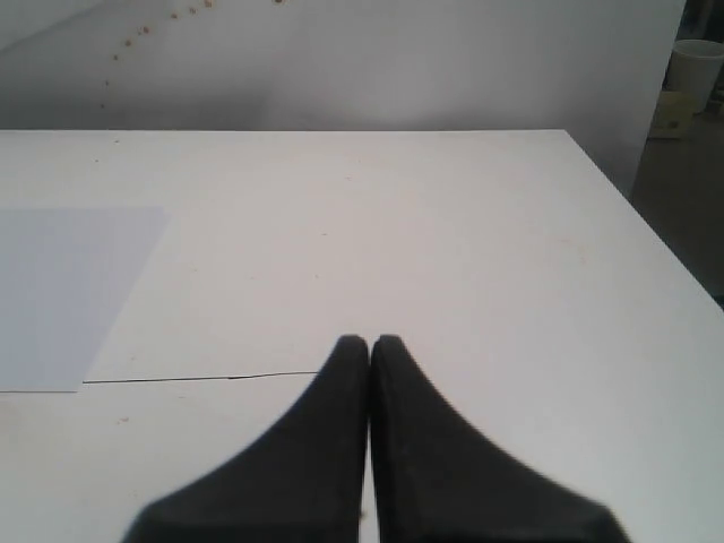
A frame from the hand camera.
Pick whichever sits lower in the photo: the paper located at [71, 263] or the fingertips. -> the fingertips
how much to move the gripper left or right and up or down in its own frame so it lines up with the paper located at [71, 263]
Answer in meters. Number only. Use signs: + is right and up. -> -0.226, -0.093
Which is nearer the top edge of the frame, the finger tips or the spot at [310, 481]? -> the finger tips
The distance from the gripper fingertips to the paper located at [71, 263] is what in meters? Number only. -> 0.397
